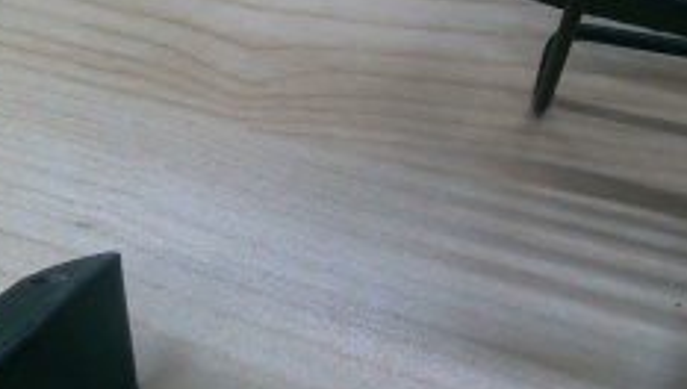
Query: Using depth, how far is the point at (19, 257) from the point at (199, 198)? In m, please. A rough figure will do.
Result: 0.03m
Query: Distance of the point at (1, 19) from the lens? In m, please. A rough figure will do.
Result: 0.14m
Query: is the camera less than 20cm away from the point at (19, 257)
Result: yes
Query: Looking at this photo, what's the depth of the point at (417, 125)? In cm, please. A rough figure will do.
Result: 12cm
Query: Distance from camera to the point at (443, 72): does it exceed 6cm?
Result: yes
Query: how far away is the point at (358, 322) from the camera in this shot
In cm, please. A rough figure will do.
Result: 10cm
